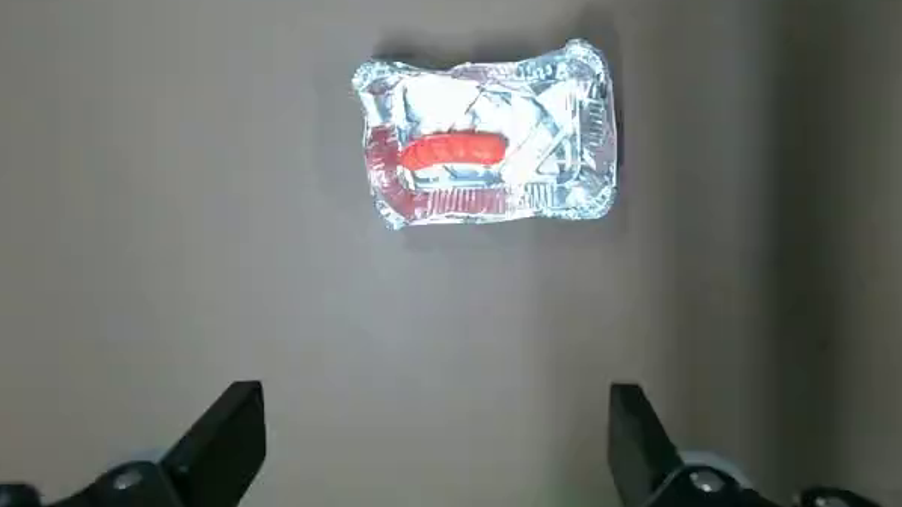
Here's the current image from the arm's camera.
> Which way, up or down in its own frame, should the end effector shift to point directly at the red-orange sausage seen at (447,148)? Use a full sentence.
To aim directly at the red-orange sausage seen at (447,148), the end effector must shift, in its own frame, up.
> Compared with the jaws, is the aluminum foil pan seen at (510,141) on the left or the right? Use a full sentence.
The side of the gripper that the aluminum foil pan seen at (510,141) is on is the right.
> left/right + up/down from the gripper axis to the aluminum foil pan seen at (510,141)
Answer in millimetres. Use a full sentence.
To line the gripper up with the aluminum foil pan seen at (510,141) in its own frame, it should move 38 mm right and 58 mm up.
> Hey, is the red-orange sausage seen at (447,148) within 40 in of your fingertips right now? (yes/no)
Yes.
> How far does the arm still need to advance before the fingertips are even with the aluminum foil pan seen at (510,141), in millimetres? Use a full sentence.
The approach depth from the fingertips to the aluminum foil pan seen at (510,141) is about 416 mm.
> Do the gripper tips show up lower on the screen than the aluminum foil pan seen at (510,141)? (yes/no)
Yes.
